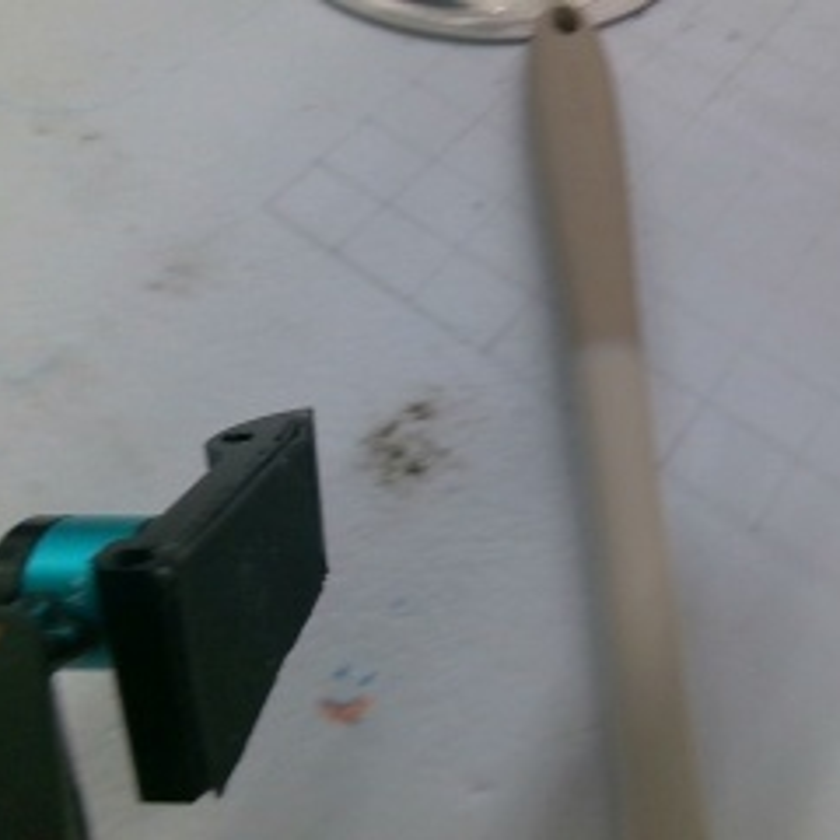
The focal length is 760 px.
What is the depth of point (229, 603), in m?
0.073
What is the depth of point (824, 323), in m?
0.185
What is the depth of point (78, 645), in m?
0.070
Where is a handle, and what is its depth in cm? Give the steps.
Position in the image: (603, 404)
Endpoints: (580, 432), (653, 422)
Span in pixels = √((653 − 580)² + (432 − 422)²) = 74 px
Actual span ≈ 1.7 cm
Depth = focal length × actual span ÷ span in pixels = 760 × 1.7 ÷ 74 = 17.5 cm
